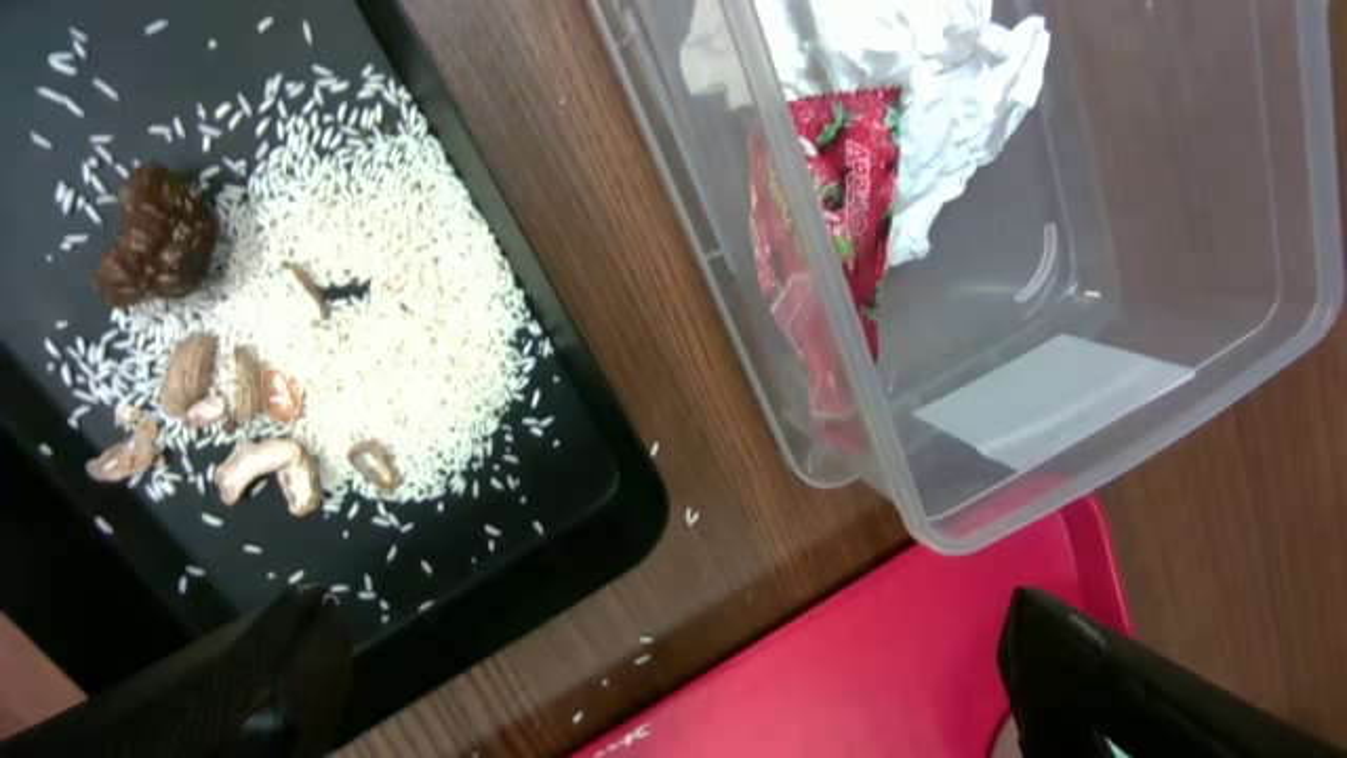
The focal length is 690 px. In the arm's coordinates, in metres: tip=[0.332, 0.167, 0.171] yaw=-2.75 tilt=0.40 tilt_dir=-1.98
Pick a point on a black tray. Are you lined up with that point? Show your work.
Black tray: pixel (592, 491)
Where the gripper would land: (539, 386)
Gap right in the image ≈ 0.020 m
Gap up in the image ≈ -0.045 m
Image right, in the arm's axes = (cos(yaw), sin(yaw)) = (cos(-2.75), sin(-2.75)) = (-0.924, -0.382)
Image up, in the arm's axes = (-sin(yaw), cos(yaw)) = (0.382, -0.924)
Move = gap right · image right + gap up · image up = 0.020 · (-0.924, -0.382) + (-0.045) · (0.382, -0.924) = (-0.036, 0.034) m
Target = tip + move = (0.332, 0.167) + (-0.036, 0.034) = (0.296, 0.201) m
Length of the move = √((-0.036)² + 0.034²) = 0.050 m
Lined up (within 0.02 m)? 0.050 ≥ 0.02, so no
